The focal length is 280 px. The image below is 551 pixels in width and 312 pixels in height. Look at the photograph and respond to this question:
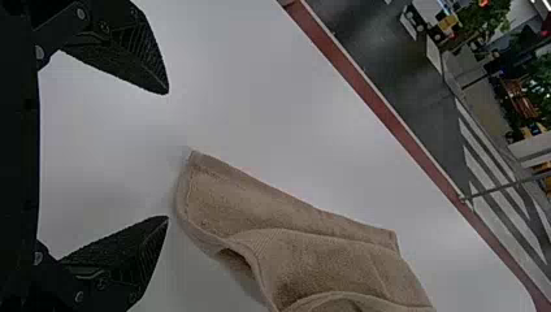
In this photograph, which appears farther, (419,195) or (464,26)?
(464,26)

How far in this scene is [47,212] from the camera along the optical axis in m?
0.178

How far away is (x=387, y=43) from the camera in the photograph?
13.957 ft

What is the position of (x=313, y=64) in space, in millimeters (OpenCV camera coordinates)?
(69, -163, 506)

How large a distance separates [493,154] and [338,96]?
6484 millimetres

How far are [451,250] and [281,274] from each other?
1.391 feet

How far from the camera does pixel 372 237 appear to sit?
37.8 centimetres

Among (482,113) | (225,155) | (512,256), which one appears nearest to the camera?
(225,155)

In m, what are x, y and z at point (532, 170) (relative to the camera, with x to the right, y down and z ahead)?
(5.953, 0.375, 6.467)

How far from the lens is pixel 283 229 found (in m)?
0.288

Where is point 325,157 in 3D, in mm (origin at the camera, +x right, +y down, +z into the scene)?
(71, 4, 399)

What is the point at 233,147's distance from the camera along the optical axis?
0.986ft

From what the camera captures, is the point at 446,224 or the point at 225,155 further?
the point at 446,224

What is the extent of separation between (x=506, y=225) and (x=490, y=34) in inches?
224.02

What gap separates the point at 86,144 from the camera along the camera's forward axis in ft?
0.690

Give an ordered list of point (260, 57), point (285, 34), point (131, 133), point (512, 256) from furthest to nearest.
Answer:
point (512, 256), point (285, 34), point (260, 57), point (131, 133)

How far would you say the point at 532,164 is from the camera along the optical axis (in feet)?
19.993

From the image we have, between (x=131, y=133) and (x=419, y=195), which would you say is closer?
(x=131, y=133)

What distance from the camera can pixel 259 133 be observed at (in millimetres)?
335

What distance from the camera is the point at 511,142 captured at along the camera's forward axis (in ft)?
21.286

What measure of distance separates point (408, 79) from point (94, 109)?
4498 mm

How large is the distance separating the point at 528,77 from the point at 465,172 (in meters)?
7.640

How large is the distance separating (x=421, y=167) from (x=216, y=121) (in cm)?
300.8
